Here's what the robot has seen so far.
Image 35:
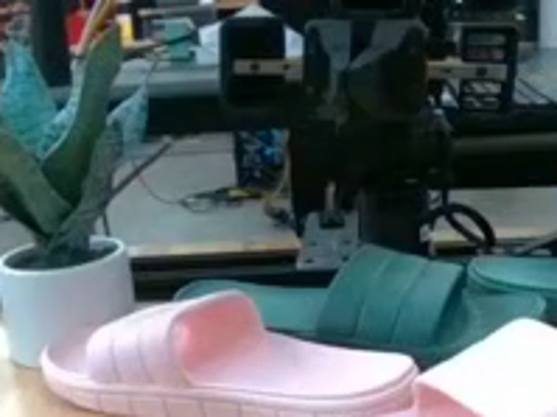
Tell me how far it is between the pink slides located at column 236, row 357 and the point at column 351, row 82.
18.6 cm.

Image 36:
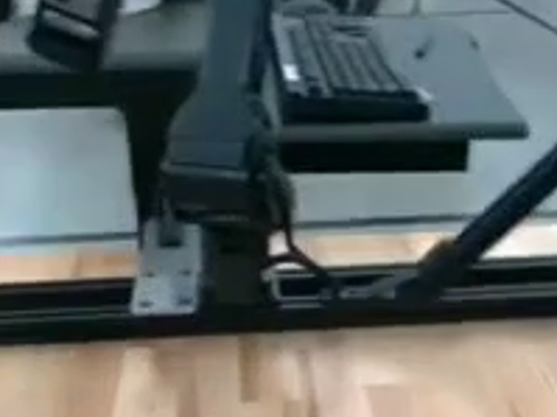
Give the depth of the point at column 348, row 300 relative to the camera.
73.1 cm.

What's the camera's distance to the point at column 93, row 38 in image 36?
35.2 cm.

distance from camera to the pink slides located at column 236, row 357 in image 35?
58.3 cm.

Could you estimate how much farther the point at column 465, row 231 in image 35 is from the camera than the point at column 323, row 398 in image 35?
29.3 cm.

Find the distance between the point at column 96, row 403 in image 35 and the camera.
57.5 cm.

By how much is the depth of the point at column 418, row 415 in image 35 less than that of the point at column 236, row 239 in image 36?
22.2 cm.

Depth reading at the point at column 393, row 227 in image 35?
73.9 cm.

